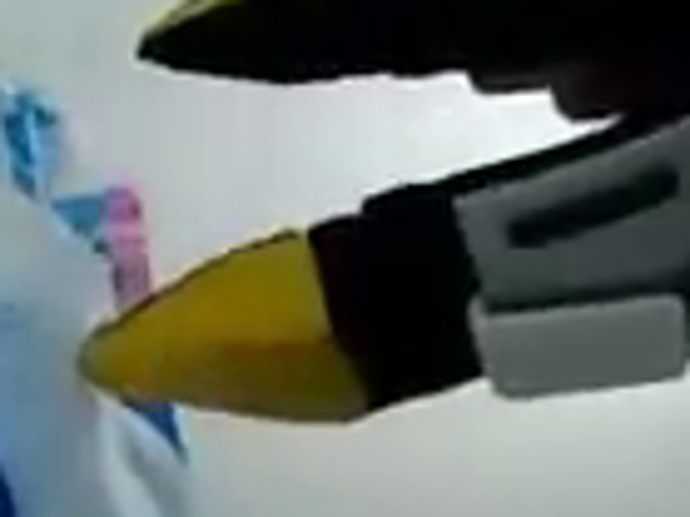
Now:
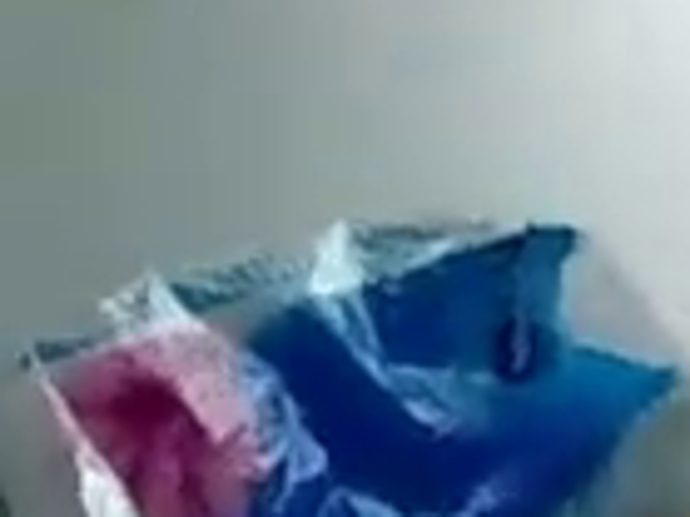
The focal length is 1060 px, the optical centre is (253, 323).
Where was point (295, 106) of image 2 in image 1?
[93, 21]
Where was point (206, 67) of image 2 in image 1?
out of view
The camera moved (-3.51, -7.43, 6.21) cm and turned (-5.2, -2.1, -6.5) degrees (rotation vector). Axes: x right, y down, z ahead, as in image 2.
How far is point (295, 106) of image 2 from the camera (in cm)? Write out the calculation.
Same point in image 1: (93, 21)
Lens distortion: too large to triangulate
Depth ≈ 24.2 cm
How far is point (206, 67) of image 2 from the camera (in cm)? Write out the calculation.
Same point in image 1: out of view, so can't triangulate
Depth ≈ 23.2 cm
